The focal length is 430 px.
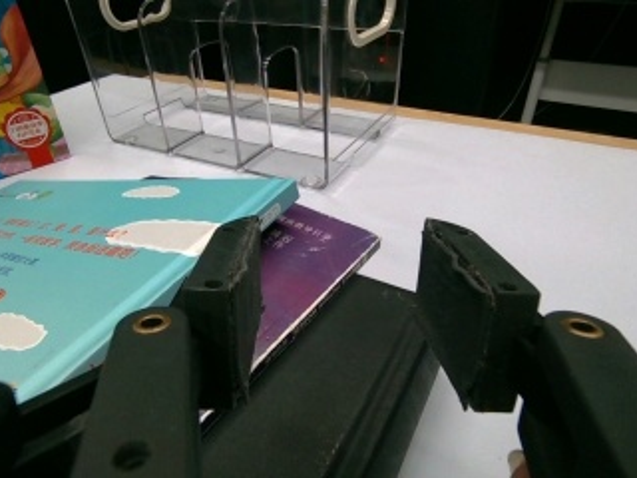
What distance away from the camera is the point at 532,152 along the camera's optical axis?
0.365 meters

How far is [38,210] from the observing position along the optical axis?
0.801 ft

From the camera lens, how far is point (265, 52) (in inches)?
13.48

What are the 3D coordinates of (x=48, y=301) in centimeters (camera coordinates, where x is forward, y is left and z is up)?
(15.0, 9.6, -2.2)

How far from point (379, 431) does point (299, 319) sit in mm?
47

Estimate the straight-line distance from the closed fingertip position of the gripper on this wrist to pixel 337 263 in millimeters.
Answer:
72

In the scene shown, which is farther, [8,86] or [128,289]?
[8,86]

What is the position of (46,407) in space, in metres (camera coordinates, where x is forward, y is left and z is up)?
(0.063, 0.041, -0.025)

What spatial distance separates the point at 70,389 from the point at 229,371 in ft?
0.082

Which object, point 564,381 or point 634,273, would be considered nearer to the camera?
point 564,381

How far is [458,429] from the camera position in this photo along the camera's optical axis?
0.563 ft

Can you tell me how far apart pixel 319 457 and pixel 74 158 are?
1.207 ft

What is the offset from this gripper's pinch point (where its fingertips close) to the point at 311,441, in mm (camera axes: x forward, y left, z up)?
(17, 8, -54)

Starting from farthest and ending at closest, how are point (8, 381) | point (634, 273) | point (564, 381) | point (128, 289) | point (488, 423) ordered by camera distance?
point (634, 273) > point (488, 423) > point (128, 289) > point (8, 381) > point (564, 381)

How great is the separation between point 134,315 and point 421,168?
30.6 centimetres

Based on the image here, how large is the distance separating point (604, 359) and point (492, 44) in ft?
5.459

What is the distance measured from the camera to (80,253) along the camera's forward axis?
179mm

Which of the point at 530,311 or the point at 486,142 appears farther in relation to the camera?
the point at 486,142

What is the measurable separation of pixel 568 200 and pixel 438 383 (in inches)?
7.47

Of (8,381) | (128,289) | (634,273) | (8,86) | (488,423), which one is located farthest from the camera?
(8,86)

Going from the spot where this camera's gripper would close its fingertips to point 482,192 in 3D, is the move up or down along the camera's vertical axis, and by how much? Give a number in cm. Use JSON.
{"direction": "up", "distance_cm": 4.0}

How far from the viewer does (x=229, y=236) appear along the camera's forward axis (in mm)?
93

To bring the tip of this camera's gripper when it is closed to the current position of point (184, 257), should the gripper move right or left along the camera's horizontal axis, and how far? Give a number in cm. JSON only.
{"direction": "left", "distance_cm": 5.4}

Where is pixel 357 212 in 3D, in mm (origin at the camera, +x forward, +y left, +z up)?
(299, -26, 19)

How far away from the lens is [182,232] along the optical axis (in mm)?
174

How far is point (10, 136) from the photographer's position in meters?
0.354

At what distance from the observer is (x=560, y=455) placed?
0.064 meters
